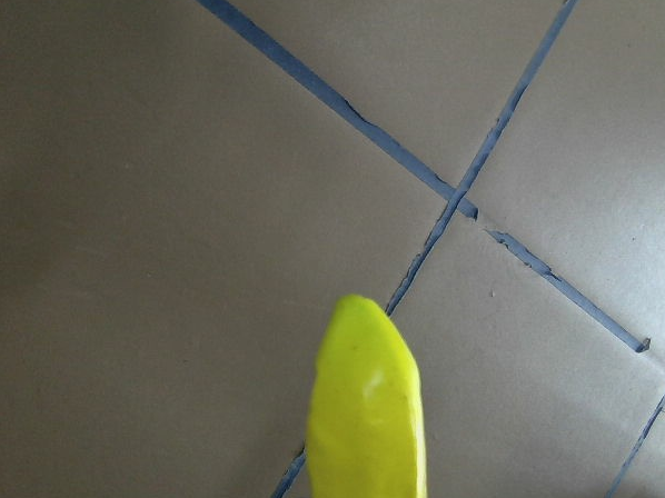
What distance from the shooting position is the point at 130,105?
0.876 ft

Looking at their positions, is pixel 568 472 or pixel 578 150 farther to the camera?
pixel 568 472

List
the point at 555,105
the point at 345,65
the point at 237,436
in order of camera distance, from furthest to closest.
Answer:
1. the point at 555,105
2. the point at 237,436
3. the point at 345,65

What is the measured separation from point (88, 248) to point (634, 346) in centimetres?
50.5

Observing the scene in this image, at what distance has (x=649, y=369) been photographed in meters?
0.538

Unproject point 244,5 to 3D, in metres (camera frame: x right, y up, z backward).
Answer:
(-0.047, 0.131, -0.279)

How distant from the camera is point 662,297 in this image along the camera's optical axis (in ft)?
1.697

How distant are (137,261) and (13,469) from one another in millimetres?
134

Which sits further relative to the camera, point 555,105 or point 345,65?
point 555,105

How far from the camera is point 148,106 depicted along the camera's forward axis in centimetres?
27.1

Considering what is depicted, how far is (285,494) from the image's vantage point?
370 millimetres

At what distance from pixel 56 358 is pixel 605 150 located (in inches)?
16.88

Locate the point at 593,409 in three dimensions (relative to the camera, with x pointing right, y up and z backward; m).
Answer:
(0.260, -0.160, -0.511)

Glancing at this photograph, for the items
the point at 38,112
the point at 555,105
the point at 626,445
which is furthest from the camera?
the point at 626,445

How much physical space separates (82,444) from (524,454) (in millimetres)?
380

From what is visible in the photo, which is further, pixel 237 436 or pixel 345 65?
pixel 237 436

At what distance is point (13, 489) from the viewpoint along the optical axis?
287mm

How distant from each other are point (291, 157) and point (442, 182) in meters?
0.114

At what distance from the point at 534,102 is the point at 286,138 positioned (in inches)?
7.76

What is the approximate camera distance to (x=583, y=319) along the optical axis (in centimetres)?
47.0

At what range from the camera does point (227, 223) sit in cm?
30.4

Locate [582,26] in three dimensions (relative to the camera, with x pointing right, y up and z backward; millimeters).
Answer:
(186, 166, -385)

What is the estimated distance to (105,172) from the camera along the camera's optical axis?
269 mm
